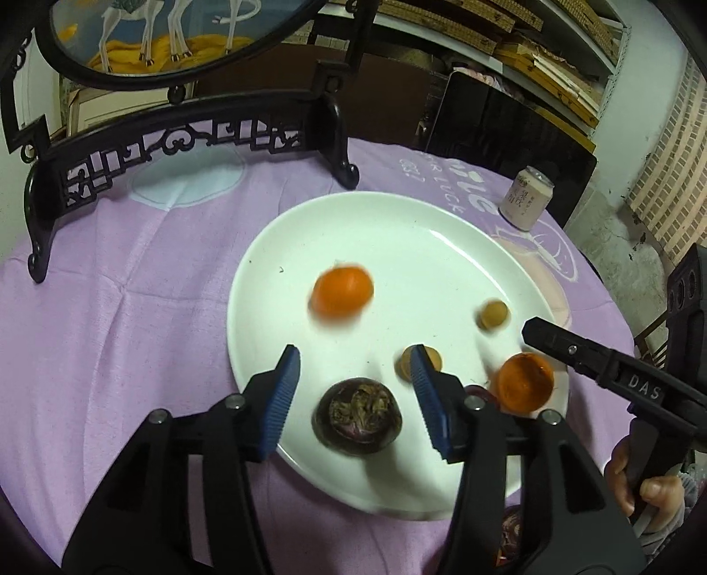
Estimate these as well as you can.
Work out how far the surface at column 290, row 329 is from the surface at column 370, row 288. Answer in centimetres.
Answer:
~5.6 centimetres
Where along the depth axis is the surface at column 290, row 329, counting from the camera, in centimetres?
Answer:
16.7 centimetres from the camera.
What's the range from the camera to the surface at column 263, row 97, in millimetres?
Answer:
Looks like 230 millimetres.
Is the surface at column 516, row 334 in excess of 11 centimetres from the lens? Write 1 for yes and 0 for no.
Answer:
1
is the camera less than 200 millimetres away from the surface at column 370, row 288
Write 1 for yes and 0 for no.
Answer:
1
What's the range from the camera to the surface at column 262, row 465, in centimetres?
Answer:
Roughly 11.3 centimetres from the viewpoint.
